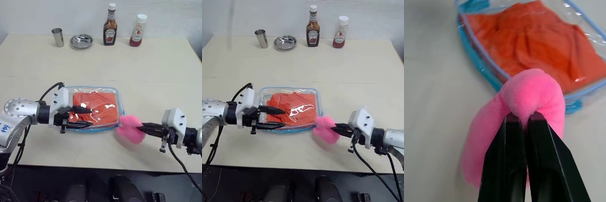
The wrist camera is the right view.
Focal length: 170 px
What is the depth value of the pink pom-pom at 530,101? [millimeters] The camera is 83 millimeters from the pink pom-pom at 530,101.
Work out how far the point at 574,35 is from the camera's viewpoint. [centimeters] 27.0 centimeters, roughly.
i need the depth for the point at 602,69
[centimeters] Approximately 23.9 centimeters.
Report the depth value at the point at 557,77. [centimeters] It's 22.1 centimeters away.
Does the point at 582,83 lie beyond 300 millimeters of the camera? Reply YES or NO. NO
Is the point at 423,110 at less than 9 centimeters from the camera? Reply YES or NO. NO
